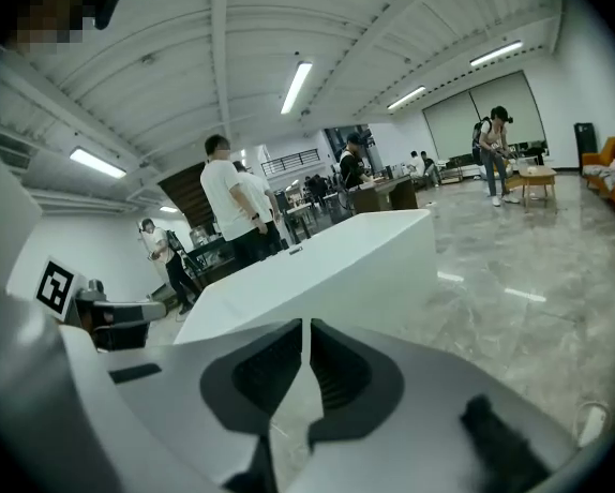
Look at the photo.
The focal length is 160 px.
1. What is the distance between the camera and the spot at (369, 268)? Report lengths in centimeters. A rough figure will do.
66 cm
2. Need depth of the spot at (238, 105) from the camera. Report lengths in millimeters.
2175 mm
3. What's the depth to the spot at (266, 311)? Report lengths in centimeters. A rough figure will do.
53 cm
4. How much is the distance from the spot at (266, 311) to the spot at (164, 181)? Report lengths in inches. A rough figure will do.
179 in
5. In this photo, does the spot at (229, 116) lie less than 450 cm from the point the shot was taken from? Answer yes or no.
yes
